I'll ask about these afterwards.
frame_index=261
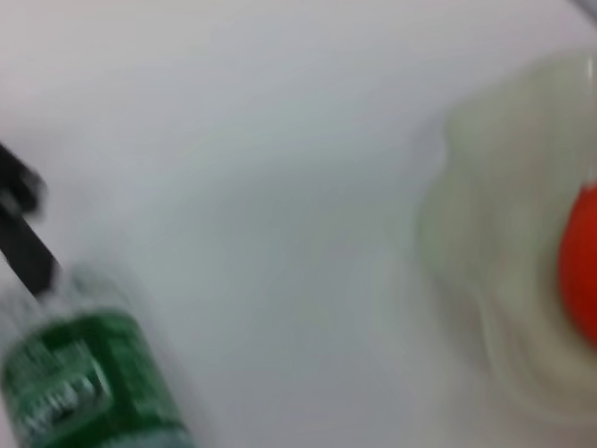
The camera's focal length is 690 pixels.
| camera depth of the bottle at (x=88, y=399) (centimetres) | 24.7 |
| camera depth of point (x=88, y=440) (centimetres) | 24.0 |
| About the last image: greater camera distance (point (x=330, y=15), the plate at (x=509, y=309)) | point (x=330, y=15) |
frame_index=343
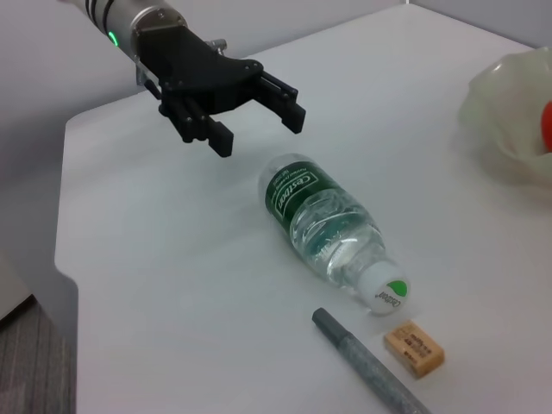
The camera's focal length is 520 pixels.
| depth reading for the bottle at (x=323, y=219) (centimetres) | 37.9 |
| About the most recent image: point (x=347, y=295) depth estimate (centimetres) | 38.7 |
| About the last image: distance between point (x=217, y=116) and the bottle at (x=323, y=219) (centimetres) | 36.4 |
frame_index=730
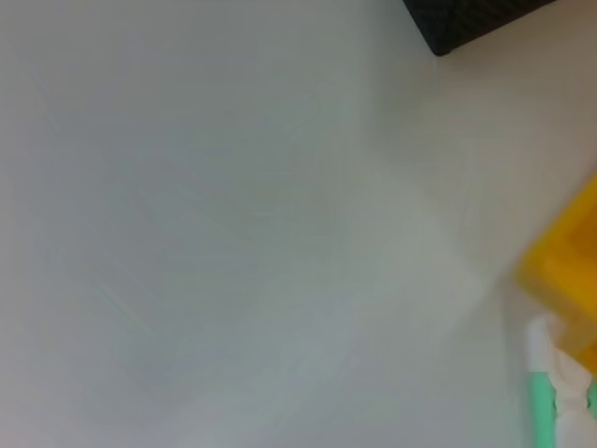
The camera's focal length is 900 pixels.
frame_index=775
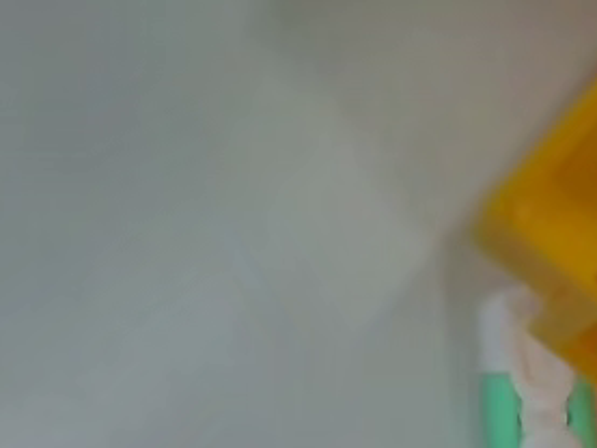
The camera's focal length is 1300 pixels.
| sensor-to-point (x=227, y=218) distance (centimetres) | 19.8 |
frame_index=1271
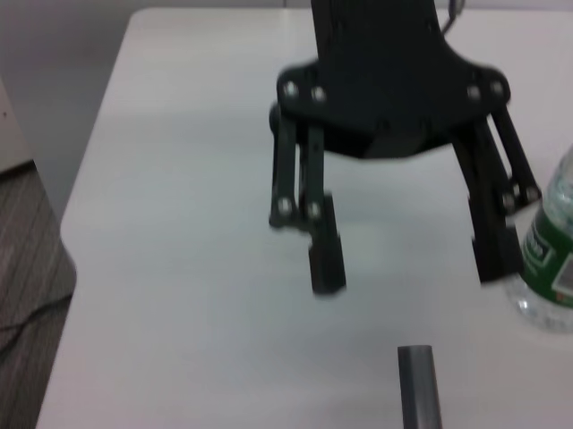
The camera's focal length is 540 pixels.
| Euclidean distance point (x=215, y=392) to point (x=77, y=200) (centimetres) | 20.8 |
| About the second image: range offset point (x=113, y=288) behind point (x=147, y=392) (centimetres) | 9.8 |
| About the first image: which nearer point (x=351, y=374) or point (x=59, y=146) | point (x=351, y=374) |
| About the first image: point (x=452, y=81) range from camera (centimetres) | 43.9 |
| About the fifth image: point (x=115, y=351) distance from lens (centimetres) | 34.3 |
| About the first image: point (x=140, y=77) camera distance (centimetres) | 44.0 |
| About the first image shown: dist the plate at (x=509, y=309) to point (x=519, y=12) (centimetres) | 24.2 |
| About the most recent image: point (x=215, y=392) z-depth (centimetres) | 32.5 |
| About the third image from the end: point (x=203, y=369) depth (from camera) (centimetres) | 19.5 |
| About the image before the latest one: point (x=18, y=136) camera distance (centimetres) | 19.7 |
